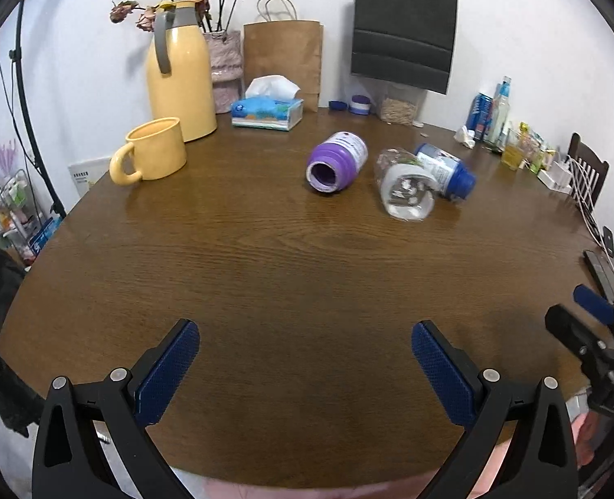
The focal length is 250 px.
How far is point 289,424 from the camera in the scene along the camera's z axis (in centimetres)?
13.7

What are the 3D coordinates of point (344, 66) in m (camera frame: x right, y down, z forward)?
(0.106, -0.509, 0.563)

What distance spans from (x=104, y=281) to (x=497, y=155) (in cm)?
92.8

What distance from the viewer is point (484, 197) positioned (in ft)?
1.181

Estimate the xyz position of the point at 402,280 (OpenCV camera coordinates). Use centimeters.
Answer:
(9.0, 3.0, 22.6)

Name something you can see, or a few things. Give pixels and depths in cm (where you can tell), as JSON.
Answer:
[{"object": "purple cup", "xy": [337, 166], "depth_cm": 27.9}, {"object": "clear glass cup", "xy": [404, 187]}, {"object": "tissue box", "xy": [268, 111], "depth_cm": 44.6}, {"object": "blue cup", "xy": [447, 172], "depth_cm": 30.1}, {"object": "wooden table", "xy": [265, 275], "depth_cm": 22.3}, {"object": "yellow thermos", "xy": [180, 66], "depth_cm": 31.8}]

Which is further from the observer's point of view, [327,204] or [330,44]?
[330,44]

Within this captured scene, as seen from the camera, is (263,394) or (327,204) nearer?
(263,394)

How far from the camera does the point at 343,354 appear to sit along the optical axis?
0.176 metres

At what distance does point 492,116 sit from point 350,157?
684 mm

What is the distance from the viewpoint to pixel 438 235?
276 mm

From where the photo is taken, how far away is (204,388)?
0.149m

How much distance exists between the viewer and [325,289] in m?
0.216

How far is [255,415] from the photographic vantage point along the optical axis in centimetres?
14.0

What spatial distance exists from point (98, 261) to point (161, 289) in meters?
0.107

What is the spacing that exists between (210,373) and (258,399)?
4.0 cm

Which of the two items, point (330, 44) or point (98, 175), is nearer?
point (330, 44)

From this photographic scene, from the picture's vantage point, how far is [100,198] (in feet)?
0.983
